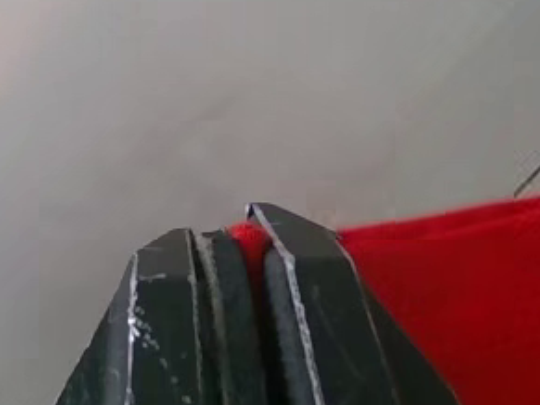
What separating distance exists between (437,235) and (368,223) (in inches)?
0.57

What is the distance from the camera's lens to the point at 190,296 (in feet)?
0.22

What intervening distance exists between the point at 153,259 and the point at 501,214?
0.06 metres

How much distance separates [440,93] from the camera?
4.58 inches

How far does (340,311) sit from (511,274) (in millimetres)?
57

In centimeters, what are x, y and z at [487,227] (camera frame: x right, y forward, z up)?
(3.3, 11.8, -0.4)

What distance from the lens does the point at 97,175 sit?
112 mm

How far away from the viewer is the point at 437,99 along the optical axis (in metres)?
0.12

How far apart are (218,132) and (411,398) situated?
2.48 inches

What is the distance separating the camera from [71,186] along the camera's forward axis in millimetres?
111

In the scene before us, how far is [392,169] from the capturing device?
0.11 metres

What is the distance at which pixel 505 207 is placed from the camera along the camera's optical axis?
11.2 cm

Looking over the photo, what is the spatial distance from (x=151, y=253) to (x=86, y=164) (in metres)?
0.04

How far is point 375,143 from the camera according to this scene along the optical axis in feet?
0.37

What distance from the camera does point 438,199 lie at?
0.357 ft

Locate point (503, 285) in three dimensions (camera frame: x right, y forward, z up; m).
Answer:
(0.034, 0.115, -0.012)

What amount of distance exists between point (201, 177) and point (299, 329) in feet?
0.17

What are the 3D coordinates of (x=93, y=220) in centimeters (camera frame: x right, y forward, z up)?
(-2.7, 10.9, -0.3)
